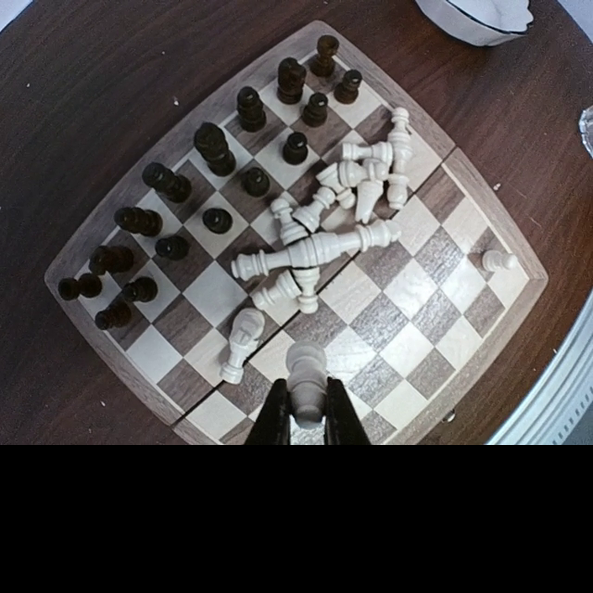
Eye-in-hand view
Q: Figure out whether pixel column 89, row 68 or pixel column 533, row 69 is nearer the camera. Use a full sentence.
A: Of pixel column 533, row 69 and pixel column 89, row 68, the camera is closer to pixel column 89, row 68.
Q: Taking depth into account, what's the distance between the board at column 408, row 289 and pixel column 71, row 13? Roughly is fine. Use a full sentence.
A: Between the board at column 408, row 289 and pixel column 71, row 13, the distance is 41cm.
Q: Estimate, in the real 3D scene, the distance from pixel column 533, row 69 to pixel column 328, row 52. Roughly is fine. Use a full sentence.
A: Pixel column 533, row 69 and pixel column 328, row 52 sit about 26cm from each other.
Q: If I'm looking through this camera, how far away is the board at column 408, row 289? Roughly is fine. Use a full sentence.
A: The range from the camera to the board at column 408, row 289 is 20cm.
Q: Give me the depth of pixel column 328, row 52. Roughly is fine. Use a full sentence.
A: The estimated depth of pixel column 328, row 52 from the camera is 17cm.
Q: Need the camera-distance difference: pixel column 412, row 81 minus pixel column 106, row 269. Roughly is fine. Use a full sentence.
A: The front-to-back separation from pixel column 106, row 269 back to pixel column 412, row 81 is 8cm.
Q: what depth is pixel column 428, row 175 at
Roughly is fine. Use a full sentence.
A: The picture puts pixel column 428, row 175 at a depth of 20cm.
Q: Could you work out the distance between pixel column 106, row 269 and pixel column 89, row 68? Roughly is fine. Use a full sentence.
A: Going straight from pixel column 106, row 269 to pixel column 89, row 68 covers 19cm.
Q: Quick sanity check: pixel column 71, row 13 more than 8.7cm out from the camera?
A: Yes.
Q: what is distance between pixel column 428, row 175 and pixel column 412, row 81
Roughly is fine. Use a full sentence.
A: Measured point to point, pixel column 428, row 175 and pixel column 412, row 81 are 9cm apart.
